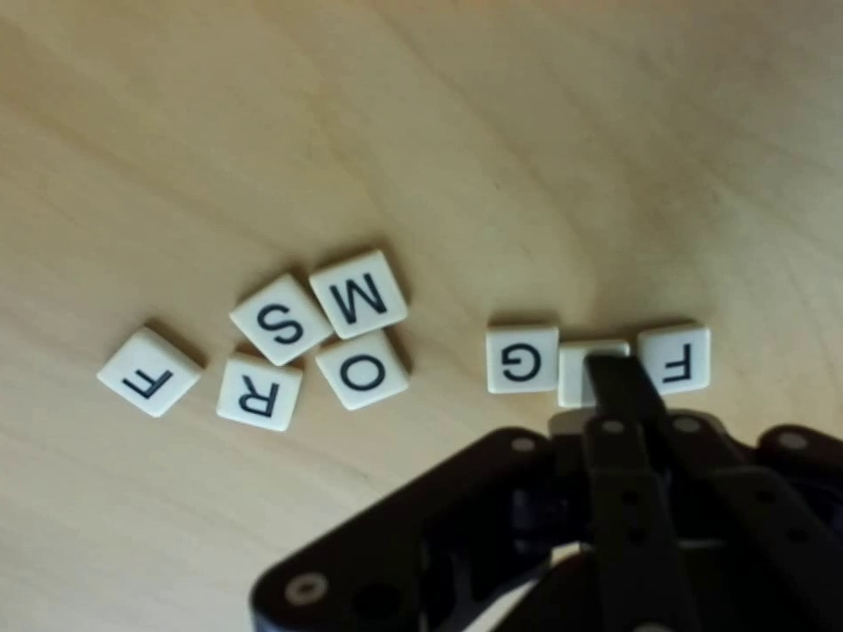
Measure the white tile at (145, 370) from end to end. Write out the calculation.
Physical size ≈ 1.8 cm
Endpoints: (119, 350), (181, 396)
Apparent size = √((181 − 119)² + (396 − 350)²) = 77 px
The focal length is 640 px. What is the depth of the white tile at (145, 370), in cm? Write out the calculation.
Distance = focal length × physical size ÷ apparent size = 640 × 1.8 ÷ 77 = 15.0 cm
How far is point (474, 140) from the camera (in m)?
0.145
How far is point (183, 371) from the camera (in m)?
0.161
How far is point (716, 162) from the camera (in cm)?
15.0
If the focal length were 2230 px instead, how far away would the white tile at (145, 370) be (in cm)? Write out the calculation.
Distance = focal length × physical size ÷ apparent size = 2230 × 1.8 ÷ 77 = 52.1 cm
